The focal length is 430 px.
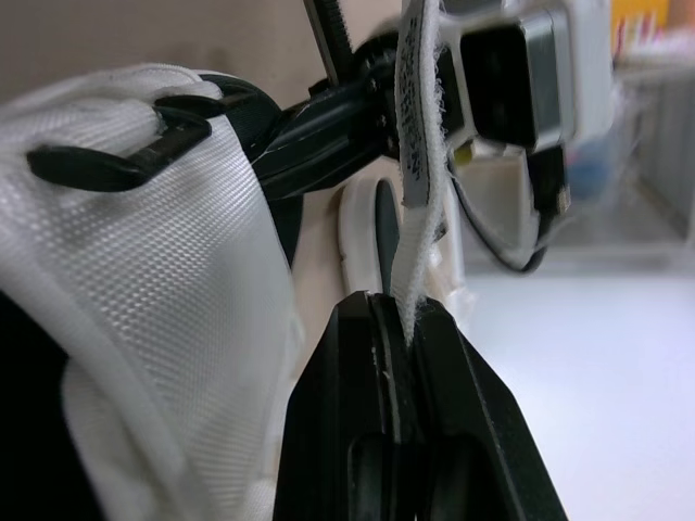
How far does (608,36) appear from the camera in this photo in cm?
12.6

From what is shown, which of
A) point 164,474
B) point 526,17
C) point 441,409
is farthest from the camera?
point 526,17

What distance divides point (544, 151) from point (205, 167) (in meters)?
0.128

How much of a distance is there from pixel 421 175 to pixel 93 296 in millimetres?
58

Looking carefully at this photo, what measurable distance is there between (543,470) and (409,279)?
0.034 metres

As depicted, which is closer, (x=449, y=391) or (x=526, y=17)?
(x=449, y=391)

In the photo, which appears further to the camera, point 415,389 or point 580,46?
point 580,46

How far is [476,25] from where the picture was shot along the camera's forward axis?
139 mm

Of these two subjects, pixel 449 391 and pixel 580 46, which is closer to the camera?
pixel 449 391

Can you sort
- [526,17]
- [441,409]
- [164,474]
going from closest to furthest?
[441,409] → [164,474] → [526,17]

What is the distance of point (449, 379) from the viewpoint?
0.207 feet

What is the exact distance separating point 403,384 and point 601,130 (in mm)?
125

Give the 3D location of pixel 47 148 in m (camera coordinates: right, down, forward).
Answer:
(-0.049, -0.019, 0.068)

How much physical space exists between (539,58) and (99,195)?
0.122 meters

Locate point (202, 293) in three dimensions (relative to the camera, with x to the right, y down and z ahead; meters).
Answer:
(-0.032, 0.006, 0.094)

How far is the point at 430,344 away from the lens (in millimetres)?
68

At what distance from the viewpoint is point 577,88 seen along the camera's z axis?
0.433 ft

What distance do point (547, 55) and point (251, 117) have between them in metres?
0.089

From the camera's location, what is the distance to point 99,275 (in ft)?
0.234

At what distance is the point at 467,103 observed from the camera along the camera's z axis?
0.510ft

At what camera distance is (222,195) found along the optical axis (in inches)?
4.08

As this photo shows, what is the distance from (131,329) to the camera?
75 mm

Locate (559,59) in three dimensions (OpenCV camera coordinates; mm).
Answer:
(63, -62, 126)
